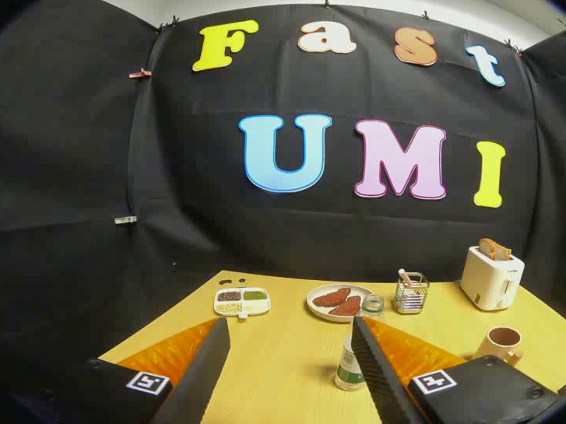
The spot at pixel (321, 264) and the divided tray seen at (242, 301) are 14 inches apart.
The toaster seen at (492, 276) and the bottle seen at (349, 367) are 20 inches apart.
The spot at pixel (510, 221) and the spot at pixel (222, 383) are 48 inches apart.
The spot at pixel (376, 265) and the spot at pixel (452, 84) are 37 inches apart.
The spot at pixel (322, 296) and the spot at pixel (328, 140) are 23 inches apart.
